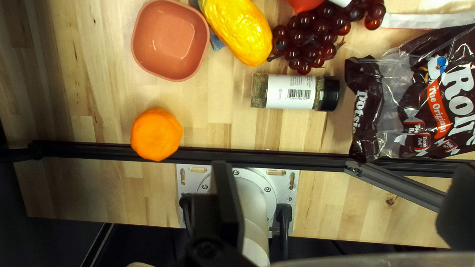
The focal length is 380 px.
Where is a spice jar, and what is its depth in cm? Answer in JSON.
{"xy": [282, 91], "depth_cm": 47.3}
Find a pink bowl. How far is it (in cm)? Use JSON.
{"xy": [171, 28], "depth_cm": 48.9}
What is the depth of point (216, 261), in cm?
9.8
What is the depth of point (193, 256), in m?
0.100
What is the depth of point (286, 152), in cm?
56.2
